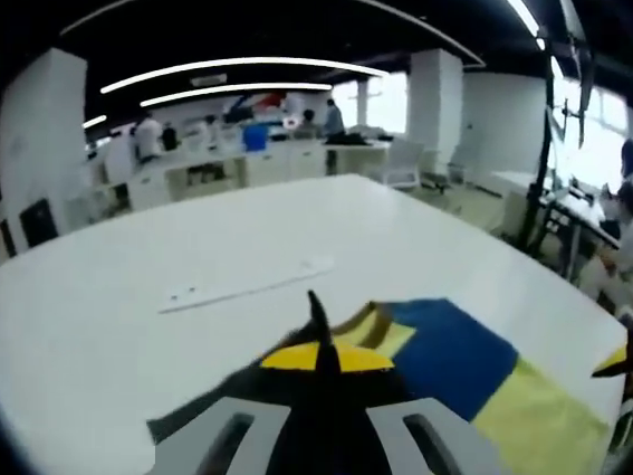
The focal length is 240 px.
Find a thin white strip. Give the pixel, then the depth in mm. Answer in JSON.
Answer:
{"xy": [243, 285], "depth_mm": 363}

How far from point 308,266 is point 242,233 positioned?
21.5 centimetres

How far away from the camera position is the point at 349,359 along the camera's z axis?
0.292 feet

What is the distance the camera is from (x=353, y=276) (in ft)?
1.252

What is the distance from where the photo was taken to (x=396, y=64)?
12.537ft

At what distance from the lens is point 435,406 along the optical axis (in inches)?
2.00

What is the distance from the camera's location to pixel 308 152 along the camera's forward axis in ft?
7.444

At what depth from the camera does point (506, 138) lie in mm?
2757

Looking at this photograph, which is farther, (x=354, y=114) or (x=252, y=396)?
(x=354, y=114)

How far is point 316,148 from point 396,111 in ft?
10.436

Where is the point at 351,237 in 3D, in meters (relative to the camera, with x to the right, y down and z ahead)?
(0.074, 0.000, 0.506)

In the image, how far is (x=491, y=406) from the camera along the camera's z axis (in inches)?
5.81

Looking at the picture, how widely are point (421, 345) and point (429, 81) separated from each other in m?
4.401

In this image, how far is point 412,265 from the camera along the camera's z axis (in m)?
0.402

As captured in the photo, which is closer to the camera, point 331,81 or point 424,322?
point 424,322

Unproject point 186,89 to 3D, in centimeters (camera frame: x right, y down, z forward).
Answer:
(-302.6, -342.8, 411.4)

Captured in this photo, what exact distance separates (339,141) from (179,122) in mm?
4492

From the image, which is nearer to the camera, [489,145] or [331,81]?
[489,145]
